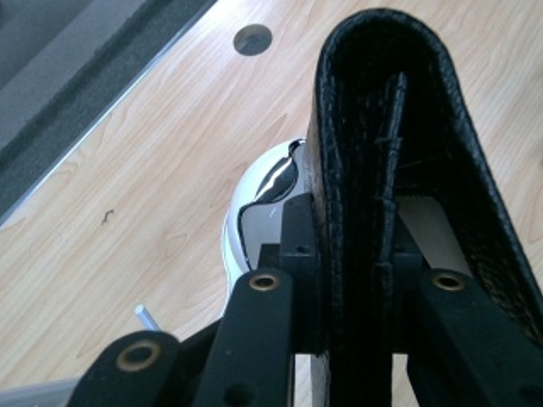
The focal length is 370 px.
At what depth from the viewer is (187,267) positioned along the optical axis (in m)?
0.376

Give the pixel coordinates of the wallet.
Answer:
(387, 128)

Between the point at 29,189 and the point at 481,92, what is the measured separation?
1.284m

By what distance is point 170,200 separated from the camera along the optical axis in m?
0.405

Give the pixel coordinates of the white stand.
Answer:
[263,212]

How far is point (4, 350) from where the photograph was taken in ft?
1.268

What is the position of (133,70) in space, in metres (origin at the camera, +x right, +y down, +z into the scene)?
(-0.467, -0.453, 1.282)

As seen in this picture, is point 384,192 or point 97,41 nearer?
point 384,192

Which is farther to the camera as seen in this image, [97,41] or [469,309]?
[97,41]

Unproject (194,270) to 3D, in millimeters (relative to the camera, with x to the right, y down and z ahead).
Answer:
(-76, 67, 374)

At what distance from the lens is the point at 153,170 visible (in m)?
0.421

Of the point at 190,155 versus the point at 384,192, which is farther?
the point at 190,155

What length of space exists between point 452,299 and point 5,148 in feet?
4.992

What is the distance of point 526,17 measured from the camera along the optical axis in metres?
0.394

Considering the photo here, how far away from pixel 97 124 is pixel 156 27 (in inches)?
40.67

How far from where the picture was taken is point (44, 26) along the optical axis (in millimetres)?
1422

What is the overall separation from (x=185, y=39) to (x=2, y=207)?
104.6 centimetres

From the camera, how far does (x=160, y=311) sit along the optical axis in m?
0.367

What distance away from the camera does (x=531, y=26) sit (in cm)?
38.9
